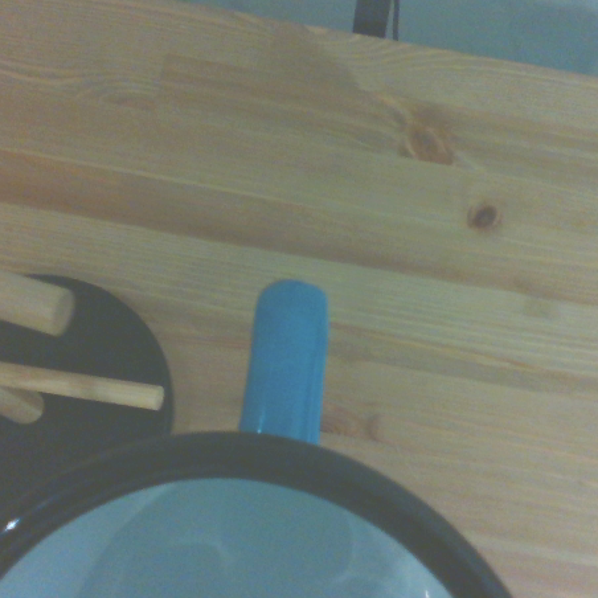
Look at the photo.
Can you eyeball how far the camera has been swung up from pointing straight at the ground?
Approx. 16 degrees

